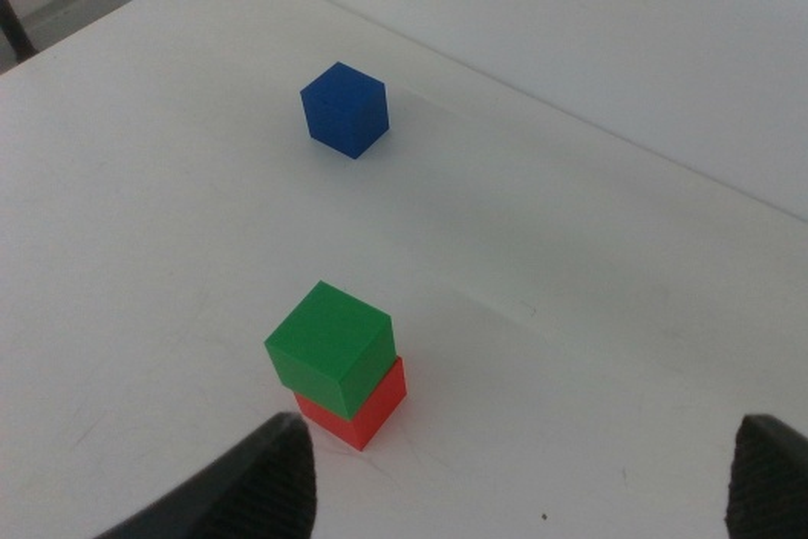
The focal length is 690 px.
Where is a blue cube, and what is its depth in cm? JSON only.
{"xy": [345, 111], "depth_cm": 56.8}
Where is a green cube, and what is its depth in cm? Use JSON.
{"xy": [329, 345], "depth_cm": 38.6}
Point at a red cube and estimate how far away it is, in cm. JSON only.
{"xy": [363, 415], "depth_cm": 42.6}
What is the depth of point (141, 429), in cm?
45.6
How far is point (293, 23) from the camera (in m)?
0.72
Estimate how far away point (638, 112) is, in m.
0.61
